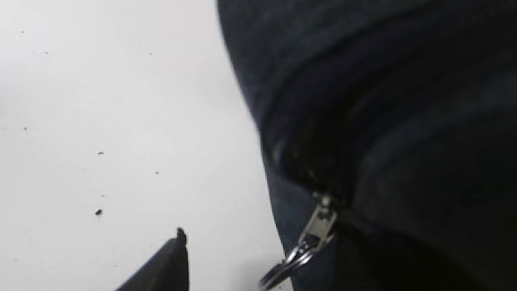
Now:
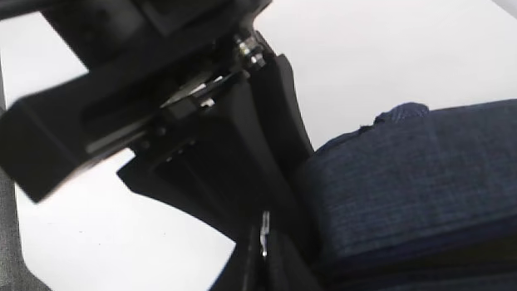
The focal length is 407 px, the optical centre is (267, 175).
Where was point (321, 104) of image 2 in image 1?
out of view
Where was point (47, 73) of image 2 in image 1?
out of view
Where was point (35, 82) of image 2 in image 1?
out of view
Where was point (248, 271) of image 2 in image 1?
on the gripper
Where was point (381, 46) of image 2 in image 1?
out of view
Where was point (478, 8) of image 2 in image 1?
out of view
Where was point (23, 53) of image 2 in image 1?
out of view
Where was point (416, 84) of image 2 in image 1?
out of view
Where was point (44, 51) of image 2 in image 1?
out of view
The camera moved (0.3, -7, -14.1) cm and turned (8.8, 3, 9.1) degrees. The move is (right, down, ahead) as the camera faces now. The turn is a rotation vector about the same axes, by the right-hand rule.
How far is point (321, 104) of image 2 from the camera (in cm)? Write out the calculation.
Same point in image 1: out of view, so can't triangulate
Estimated depth ≈ 45.4 cm
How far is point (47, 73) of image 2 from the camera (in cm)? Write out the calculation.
Same point in image 1: out of view, so can't triangulate
Estimated depth ≈ 51.3 cm
